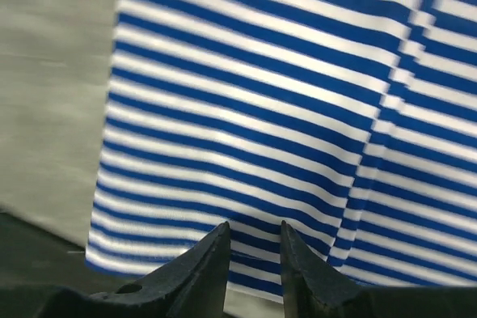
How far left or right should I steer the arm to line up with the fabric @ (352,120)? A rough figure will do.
4 cm to the right.
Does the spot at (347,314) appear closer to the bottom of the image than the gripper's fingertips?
Yes.
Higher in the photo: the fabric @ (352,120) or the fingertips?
The fabric @ (352,120).
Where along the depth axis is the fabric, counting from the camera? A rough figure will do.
13 cm.
